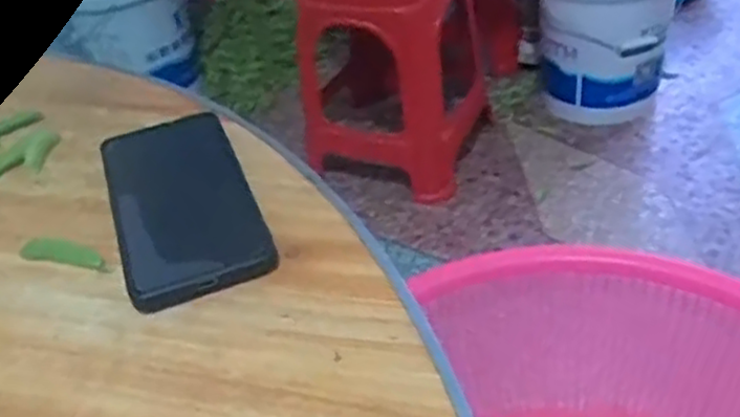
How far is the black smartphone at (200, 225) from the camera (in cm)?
44.4
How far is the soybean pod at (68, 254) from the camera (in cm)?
43.4
